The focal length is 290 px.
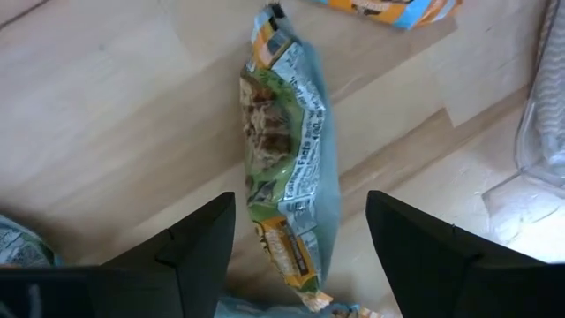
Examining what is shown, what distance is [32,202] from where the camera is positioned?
0.416 ft

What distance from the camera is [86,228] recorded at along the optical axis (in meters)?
0.13

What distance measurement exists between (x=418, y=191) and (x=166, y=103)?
0.432 feet

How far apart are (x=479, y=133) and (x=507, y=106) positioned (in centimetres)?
1.9

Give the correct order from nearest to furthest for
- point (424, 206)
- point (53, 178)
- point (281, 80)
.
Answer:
point (281, 80)
point (53, 178)
point (424, 206)

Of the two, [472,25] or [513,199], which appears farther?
[513,199]

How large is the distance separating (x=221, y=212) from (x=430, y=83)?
0.12 metres

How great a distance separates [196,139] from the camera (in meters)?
0.13

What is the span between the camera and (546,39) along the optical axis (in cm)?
13.9

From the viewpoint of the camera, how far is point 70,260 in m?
0.14

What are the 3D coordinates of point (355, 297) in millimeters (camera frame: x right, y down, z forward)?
(42, 78, 162)

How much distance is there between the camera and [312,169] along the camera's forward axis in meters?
0.12

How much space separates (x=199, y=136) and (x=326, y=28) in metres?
0.07

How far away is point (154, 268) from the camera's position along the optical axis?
0.182ft

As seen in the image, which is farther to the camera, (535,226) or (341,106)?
(535,226)

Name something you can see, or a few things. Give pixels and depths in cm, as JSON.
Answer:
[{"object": "greenish-brown granola bar", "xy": [288, 168], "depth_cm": 11.4}]

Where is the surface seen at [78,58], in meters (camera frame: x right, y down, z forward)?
(-0.083, -0.040, 0.116)

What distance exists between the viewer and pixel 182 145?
5.11 inches
